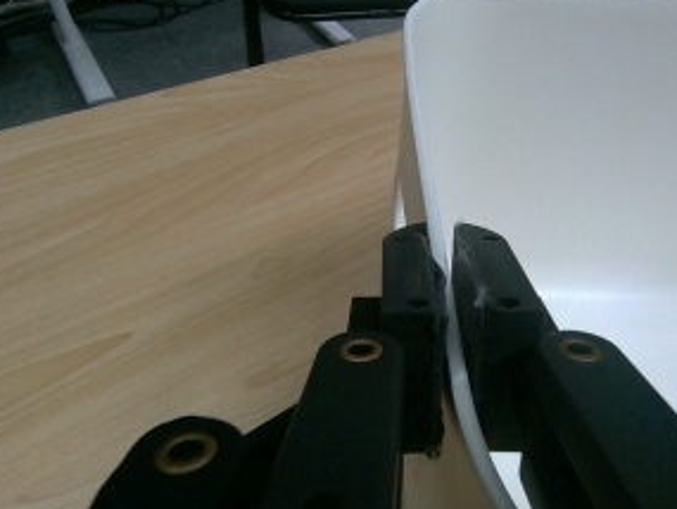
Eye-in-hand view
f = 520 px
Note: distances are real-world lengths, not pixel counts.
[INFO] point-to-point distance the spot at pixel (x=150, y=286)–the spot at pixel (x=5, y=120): 140 cm.
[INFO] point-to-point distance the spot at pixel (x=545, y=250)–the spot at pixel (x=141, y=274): 20 cm.
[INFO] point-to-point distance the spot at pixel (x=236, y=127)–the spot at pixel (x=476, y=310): 31 cm.
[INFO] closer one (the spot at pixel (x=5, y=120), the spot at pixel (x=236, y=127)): The spot at pixel (x=236, y=127).
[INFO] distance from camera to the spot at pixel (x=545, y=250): 24 cm.
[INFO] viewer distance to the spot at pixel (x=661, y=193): 22 cm.
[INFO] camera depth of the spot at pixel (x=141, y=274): 28 cm.
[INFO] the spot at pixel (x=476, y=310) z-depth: 8 cm.
